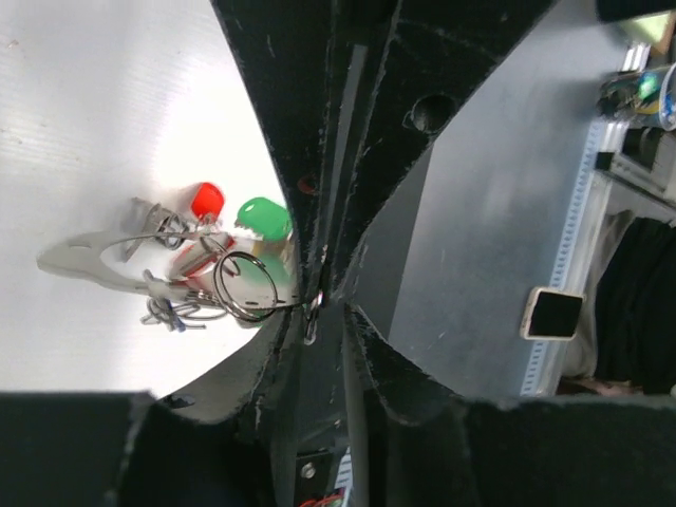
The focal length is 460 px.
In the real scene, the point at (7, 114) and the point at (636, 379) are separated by 113.8 centimeters, point to point.
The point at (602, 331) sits 97.0 centimeters from the camera.
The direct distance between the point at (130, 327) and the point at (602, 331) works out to 95.7 centimeters.
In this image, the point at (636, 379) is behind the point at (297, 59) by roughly 89.0 centimeters.
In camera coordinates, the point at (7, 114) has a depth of 27.1 centimeters.
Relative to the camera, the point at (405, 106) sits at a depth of 8.3 centimeters.
